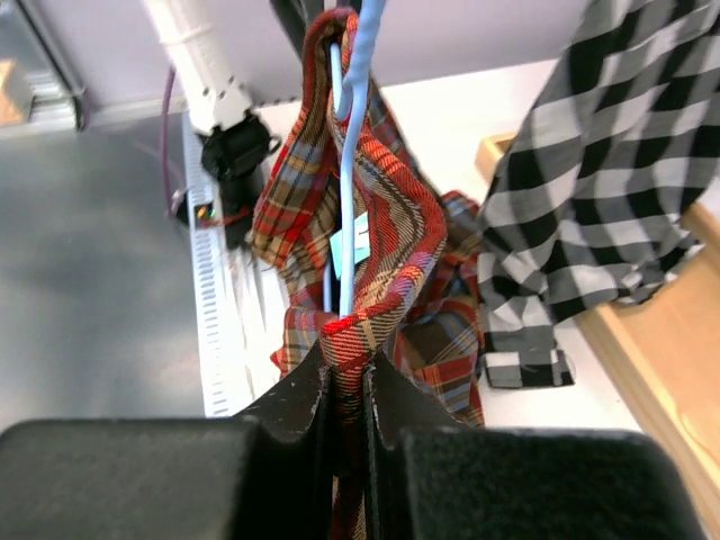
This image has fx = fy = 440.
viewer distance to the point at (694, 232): 24 inches.
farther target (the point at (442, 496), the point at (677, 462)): The point at (677, 462).
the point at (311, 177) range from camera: 8 inches.
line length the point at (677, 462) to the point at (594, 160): 13 inches.
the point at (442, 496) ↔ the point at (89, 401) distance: 23 inches.
